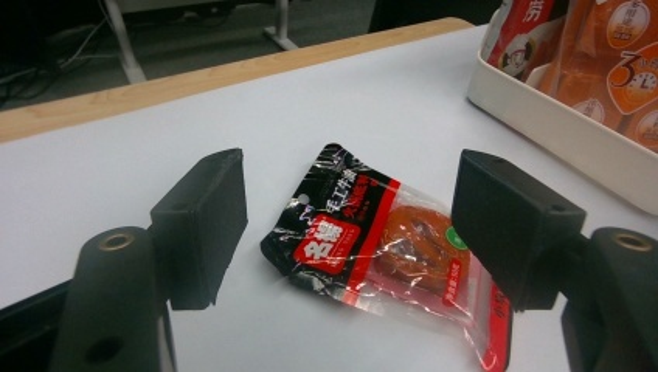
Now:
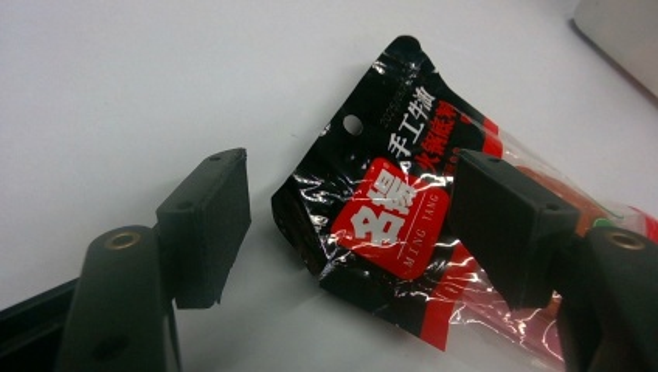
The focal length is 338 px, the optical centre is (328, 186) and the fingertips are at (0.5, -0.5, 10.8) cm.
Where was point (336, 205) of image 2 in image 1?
[296, 242]
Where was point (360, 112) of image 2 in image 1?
[308, 190]
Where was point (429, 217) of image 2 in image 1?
[347, 242]
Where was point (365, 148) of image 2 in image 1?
[312, 209]
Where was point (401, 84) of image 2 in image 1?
[332, 170]
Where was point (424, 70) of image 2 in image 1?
[347, 159]
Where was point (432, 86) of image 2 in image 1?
[354, 166]
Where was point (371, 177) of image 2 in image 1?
[316, 225]
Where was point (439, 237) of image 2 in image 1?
[350, 252]
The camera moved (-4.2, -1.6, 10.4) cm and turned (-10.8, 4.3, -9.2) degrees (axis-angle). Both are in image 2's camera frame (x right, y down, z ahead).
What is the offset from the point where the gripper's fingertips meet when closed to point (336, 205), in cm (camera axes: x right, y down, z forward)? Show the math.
In image 1: (296, 242)
Lens distortion: small
Without the rotation = (296, 242) rotated by (10.8, -4.3, 9.2) degrees = (267, 170)
Shift in x = 267 - 336 = -69 px
Pixels from centre = 267 - 328 = -61 px
Depth = (focal length * move right - pixels from centre * move ahead) / shift = (338 * (-4.2) - (-61) * 10.4) / (-69) = (-1419.6 - (-634.4)) / (-69) = -785.2 / (-69) = 11.4 cm
Right of the camera = (x - centre x) * depth / focal length = (336 - 328) * 11.4 / 338 = 0.3 cm
Down from the camera = (y - centre y) * depth / focal length = (205 - 186) * 11.4 / 338 = 0.6 cm
From the fingertips = (right, down, depth) - fingertips = (0.3, 0.6, 11.4) - (0.5, -0.5, 10.8) = (-0.2, 1.1, 0.6) cm
Would the fingertips close on that exact spot? maybe
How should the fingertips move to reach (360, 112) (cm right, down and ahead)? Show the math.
In image 1: (308, 190)
Lens distortion: small
Without the rotation = (308, 190) rotated by (10.8, -4.3, 9.2) degrees = (287, 120)
Shift in x = 287 - 360 = -73 px
Pixels from centre = 287 - 328 = -41 px
Depth = (focal length * move right - pixels from centre * move ahead) / shift = (338 * (-4.2) - (-41) * 10.4) / (-73) = (-1419.6 - (-426.4)) / (-73) = -993.2 / (-73) = 13.6 cm
Right of the camera = (x - centre x) * depth / focal length = (360 - 328) * 13.6 / 338 = 1.3 cm
Down from the camera = (y - centre y) * depth / focal length = (112 - 186) * 13.6 / 338 = -3.0 cm
From the fingertips = (right, down, depth) - fingertips = (1.3, -3.0, 13.6) - (0.5, -0.5, 10.8) = (0.8, -2.5, 2.8) cm
Would the fingertips close on that exact spot? no
